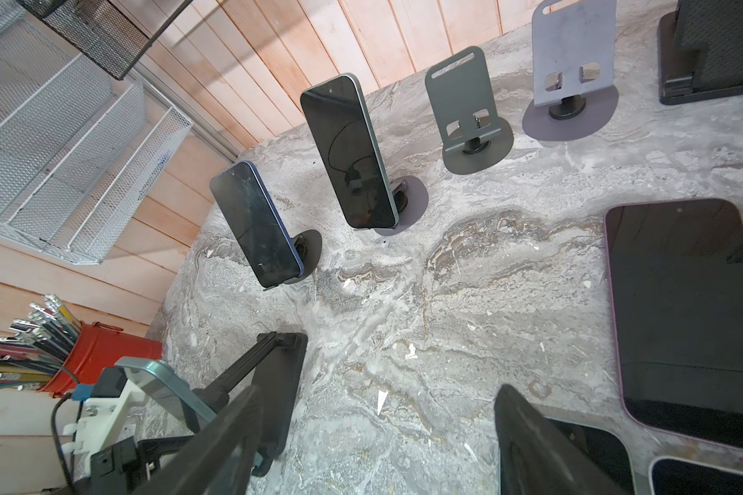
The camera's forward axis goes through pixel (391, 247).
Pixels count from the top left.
Along the camera axes (x right, y down, z forward), how far is the blue-edged phone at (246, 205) from the camera in each direction? Give signed values in cm. Answer: (-16.6, -4.5, 34.4)
